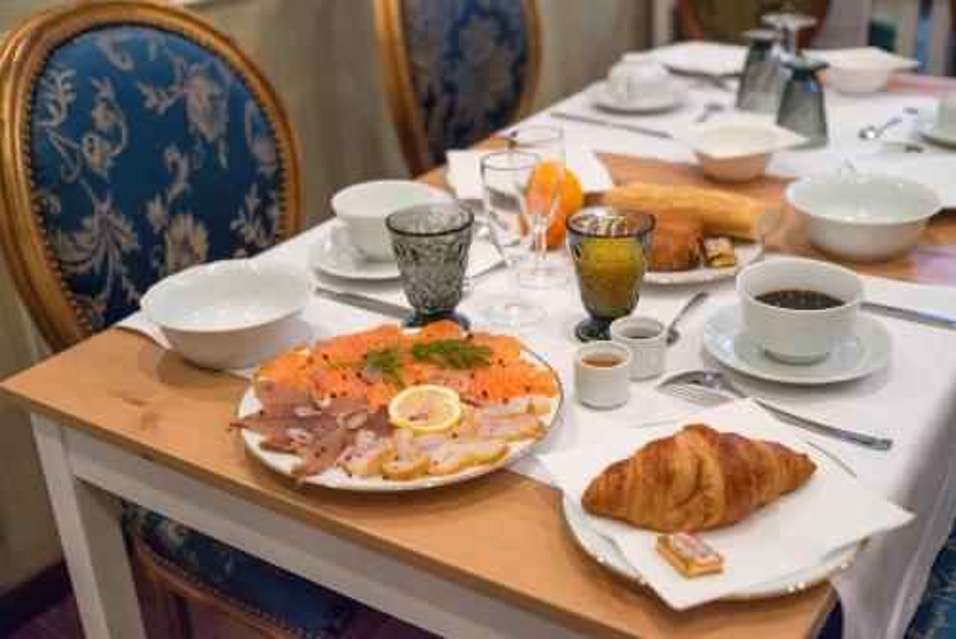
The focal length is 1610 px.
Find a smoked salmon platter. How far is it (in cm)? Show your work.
Position in the image: (398, 406)
Endpoints: (234, 425), (559, 395)
Span in the image = sqrt((559 - 234)**2 + (425 - 395)**2) = 326 px
Actual span ~ 24.8 cm
Depth = focal length * actual span / span in the image = 1610 * 24.8 / 326 = 122.5 cm
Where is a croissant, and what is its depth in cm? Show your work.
Position in the image: (696, 481)
Endpoints: (582, 498), (813, 463)
Span in the image = sqrt((813 - 582)**2 + (498 - 463)**2) = 234 px
Actual span ~ 15.9 cm
Depth = focal length * actual span / span in the image = 1610 * 15.9 / 234 = 109.4 cm
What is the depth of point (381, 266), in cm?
152.4
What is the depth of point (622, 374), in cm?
124.8
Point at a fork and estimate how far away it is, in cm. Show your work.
Position in the image: (723, 387)
Endpoints: (662, 381), (891, 446)
Span in the image = sqrt((891 - 662)**2 + (446 - 381)**2) = 238 px
Actual span ~ 18.9 cm
Depth = focal length * actual span / span in the image = 1610 * 18.9 / 238 = 127.9 cm
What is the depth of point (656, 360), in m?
1.297
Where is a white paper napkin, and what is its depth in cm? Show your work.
Position in the image: (750, 538)
Endpoints: (559, 484), (903, 523)
Span in the image = sqrt((903 - 559)**2 + (523 - 484)**2) = 346 px
Actual span ~ 23.4 cm
Depth = focal length * actual span / span in the image = 1610 * 23.4 / 346 = 108.9 cm
